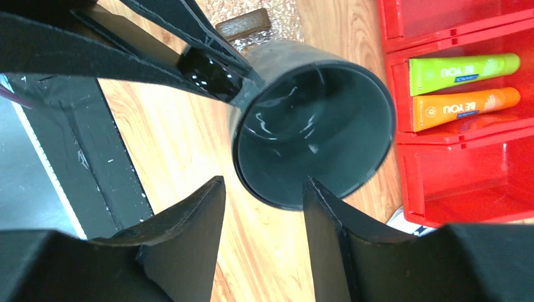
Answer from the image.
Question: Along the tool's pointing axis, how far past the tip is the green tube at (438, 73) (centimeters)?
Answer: 20.7 centimeters

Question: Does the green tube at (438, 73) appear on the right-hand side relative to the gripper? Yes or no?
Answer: Yes

